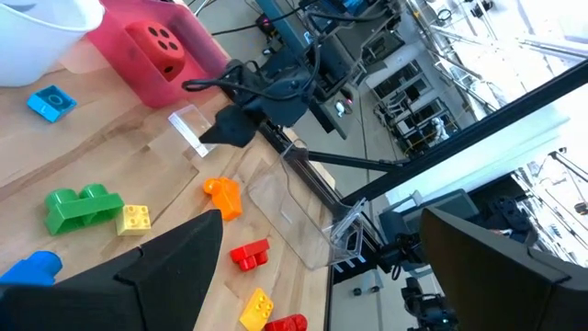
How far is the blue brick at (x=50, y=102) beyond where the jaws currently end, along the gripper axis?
25.2 cm.

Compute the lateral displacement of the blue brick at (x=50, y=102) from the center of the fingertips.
Left 29.9 cm.

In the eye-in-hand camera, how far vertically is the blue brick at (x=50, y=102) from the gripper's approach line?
Up 1.0 cm.

